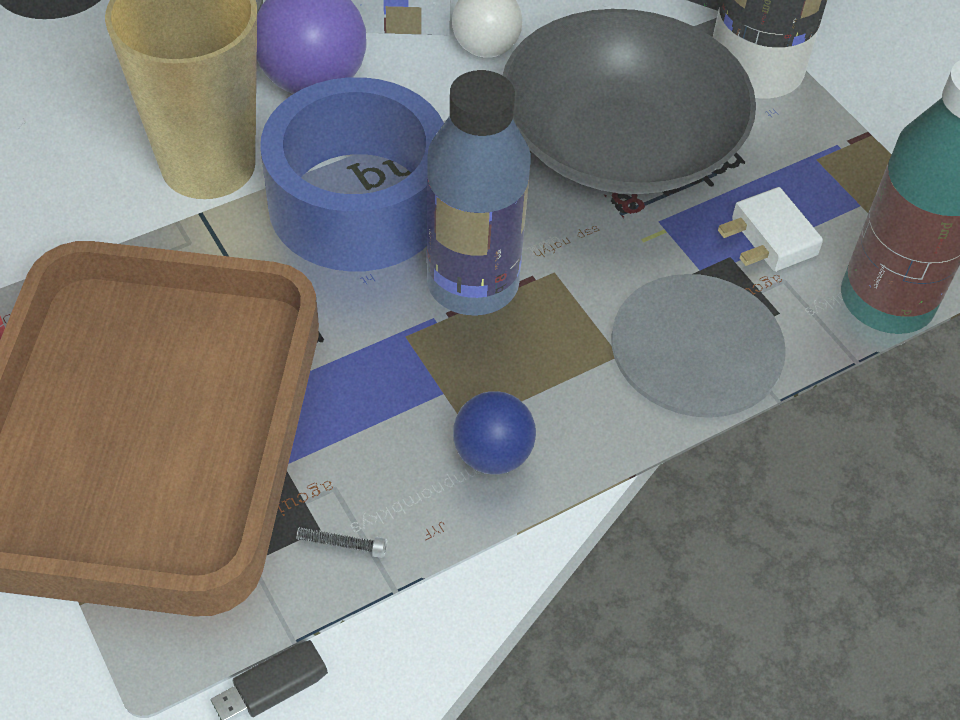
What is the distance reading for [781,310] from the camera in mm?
735

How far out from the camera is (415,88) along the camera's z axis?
2.721 feet

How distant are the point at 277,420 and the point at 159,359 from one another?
8.6cm

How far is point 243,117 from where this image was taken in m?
0.733

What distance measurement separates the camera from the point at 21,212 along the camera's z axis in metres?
0.760

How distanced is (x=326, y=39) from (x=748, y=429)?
1115mm

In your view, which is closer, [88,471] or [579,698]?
[88,471]

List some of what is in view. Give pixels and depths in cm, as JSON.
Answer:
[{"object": "bolt", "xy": [344, 541], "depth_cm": 63.7}, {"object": "ball", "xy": [309, 41], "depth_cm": 77.1}]

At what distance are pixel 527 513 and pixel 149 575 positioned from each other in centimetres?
17.7

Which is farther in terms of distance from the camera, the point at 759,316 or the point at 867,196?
the point at 867,196

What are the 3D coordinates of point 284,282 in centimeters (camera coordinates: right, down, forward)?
(-10.1, -4.0, 70.8)

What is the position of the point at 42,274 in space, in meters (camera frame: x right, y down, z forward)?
(-0.223, -0.044, 0.699)

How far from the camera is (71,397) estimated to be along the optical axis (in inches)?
26.86

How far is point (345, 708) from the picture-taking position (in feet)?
1.964

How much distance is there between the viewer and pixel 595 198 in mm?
778

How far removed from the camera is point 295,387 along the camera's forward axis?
26.14 inches

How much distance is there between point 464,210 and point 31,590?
0.265 meters

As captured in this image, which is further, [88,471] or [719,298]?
[719,298]
